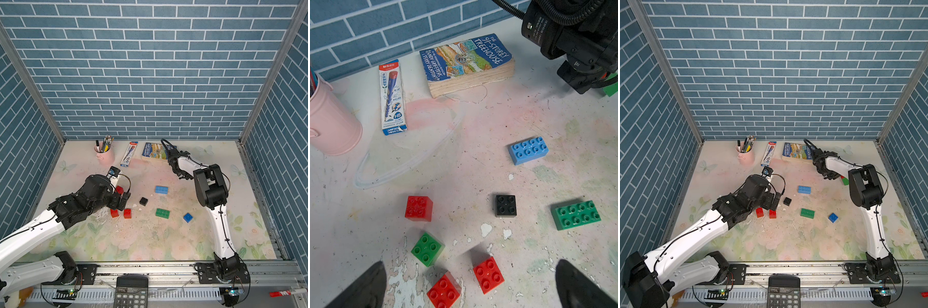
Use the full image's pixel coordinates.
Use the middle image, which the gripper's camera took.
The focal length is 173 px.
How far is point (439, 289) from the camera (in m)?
0.228
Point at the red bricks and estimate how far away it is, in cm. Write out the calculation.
Pixel: (488, 274)
Edge pixels: (478, 280), (499, 269)
Span in the image = sqrt((499 - 478)^2 + (280 - 269)^2) = 24 px
Real span: about 3.2 cm
Depth = focal length * real span / span in the image = 173 * 3.2 / 24 = 23.1 cm
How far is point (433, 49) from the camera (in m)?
0.424
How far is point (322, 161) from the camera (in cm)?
34.9
